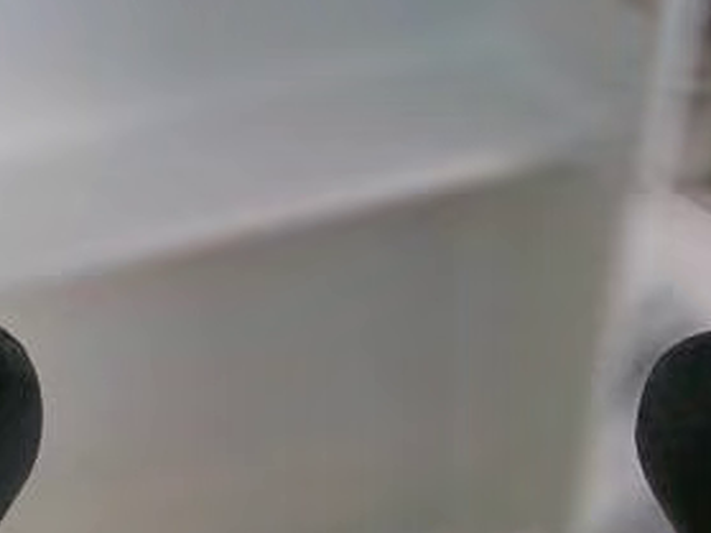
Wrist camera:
The surface at <21, 424> is at a depth of 3.9in.
The surface at <431, 167> appears at a camera distance of 13.5in.
The surface at <658, 409> and the surface at <582, 90> differ in depth, and the closer of them is the surface at <658, 409>.
The surface at <215, 195> lies at roughly 13.2in from the camera.
Measured point to point, the surface at <215, 195> and the surface at <658, 409> are 9.7in apart.
